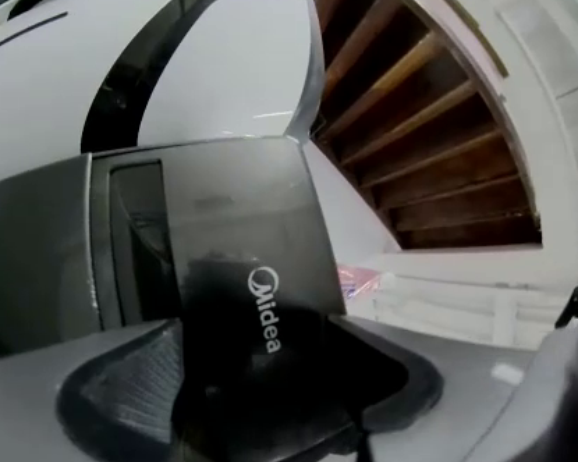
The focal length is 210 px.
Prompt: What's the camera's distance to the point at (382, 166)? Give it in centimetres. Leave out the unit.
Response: 149.2

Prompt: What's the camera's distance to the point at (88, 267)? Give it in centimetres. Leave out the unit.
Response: 7.6

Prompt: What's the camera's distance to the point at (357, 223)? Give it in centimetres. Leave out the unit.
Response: 182.4

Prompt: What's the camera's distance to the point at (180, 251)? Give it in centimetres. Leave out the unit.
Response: 9.1

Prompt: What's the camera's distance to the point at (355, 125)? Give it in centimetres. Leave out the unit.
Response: 142.0

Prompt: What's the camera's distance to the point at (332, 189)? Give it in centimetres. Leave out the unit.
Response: 173.3

